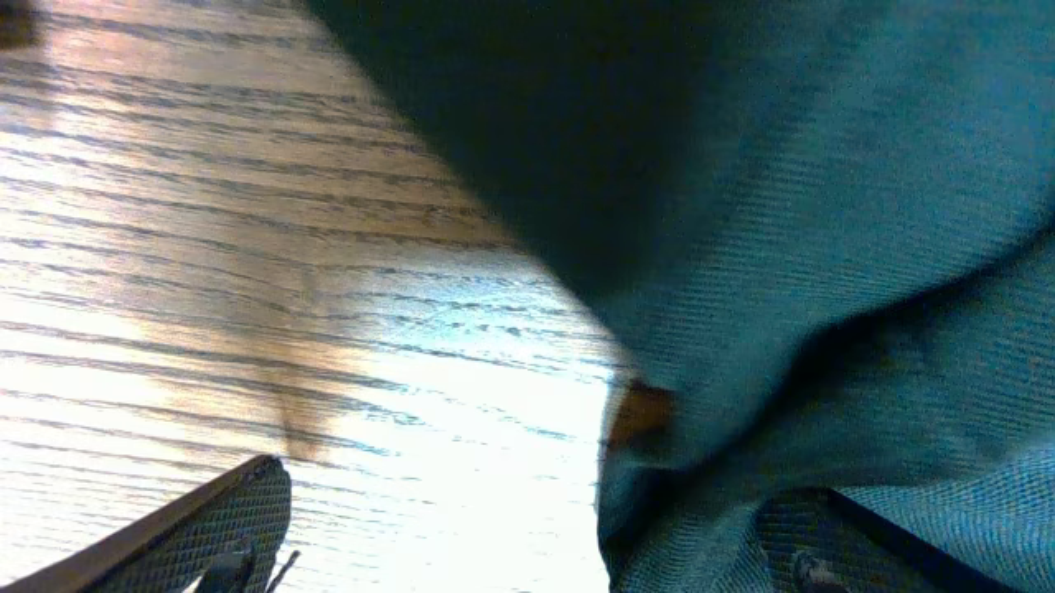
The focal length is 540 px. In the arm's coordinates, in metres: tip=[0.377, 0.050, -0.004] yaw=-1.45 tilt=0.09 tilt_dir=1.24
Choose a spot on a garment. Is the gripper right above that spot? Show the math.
Garment: at (764, 165)
Where the gripper would land: (527, 466)
Error right in the picture ~ 0.033 m
Error up in the picture ~ 0.056 m
Picture right, in the arm's axes = (cos(yaw), sin(yaw)) = (cos(-1.45), sin(-1.45)) = (0.121, -0.993)
Picture up, in the arm's axes = (-sin(yaw), cos(yaw)) = (0.993, 0.121)
Move = error right * picture right + error up * picture up = 0.033 * (0.121, -0.993) + 0.056 * (0.993, 0.121) = (0.060, -0.026) m
Goal = tip + move = (0.377, 0.050) + (0.060, -0.026) = (0.437, 0.024) m
Distance to move = sqrt(0.060**2 + (-0.026)**2) = 0.065 m
Lined up (within 0.02 m)? 0.065 >= 0.02, so no
